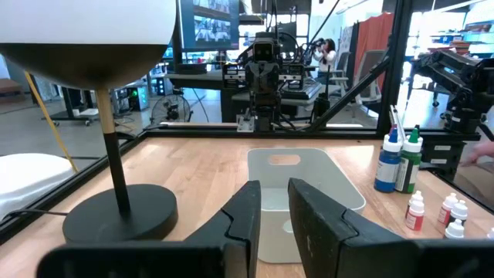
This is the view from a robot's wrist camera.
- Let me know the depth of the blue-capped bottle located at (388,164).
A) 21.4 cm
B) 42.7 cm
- B
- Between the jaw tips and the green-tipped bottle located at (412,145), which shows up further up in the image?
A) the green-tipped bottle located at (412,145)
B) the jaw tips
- A
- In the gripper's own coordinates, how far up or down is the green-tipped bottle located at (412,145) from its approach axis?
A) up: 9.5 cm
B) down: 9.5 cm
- B
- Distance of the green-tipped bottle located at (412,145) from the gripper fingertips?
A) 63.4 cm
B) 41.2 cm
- B
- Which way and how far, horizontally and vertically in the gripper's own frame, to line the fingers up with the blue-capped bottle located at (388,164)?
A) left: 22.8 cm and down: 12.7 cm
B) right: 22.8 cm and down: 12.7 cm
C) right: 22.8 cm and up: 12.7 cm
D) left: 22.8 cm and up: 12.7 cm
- B
